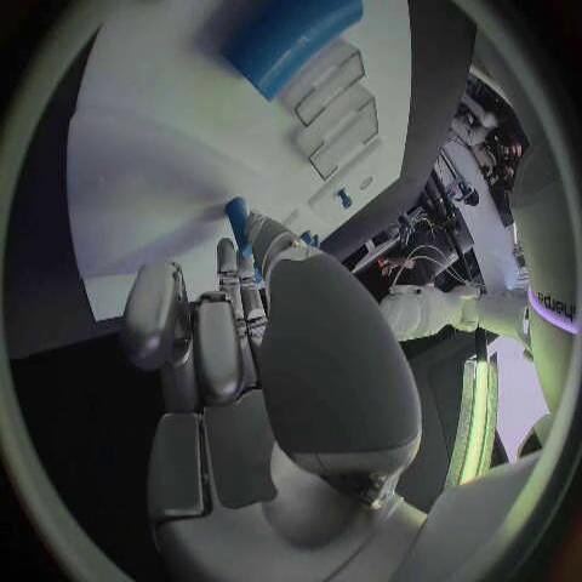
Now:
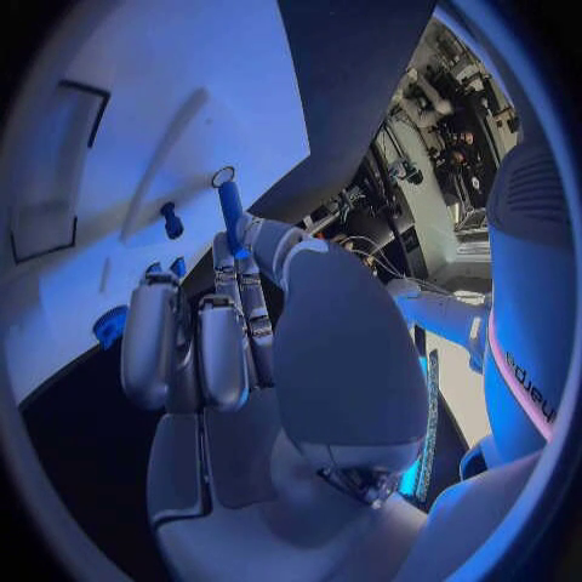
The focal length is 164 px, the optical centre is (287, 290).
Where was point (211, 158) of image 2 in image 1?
[367, 169]
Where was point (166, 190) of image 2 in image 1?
[347, 179]
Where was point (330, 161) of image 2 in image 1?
[407, 183]
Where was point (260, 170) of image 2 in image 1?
[376, 183]
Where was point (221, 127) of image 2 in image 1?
[375, 155]
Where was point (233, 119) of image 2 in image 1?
[380, 152]
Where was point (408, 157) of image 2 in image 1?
[462, 177]
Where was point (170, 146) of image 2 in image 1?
[360, 157]
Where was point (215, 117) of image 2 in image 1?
[376, 149]
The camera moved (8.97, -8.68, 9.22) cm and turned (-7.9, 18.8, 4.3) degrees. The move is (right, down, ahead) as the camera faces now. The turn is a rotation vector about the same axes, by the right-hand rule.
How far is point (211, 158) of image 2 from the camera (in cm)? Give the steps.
Same point in image 1: (367, 169)
Lens distortion: too large to triangulate
Estimated depth: about 9.6 cm
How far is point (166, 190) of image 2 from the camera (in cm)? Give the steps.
Same point in image 1: (347, 179)
Lens distortion: too large to triangulate
Estimated depth: about 8.7 cm
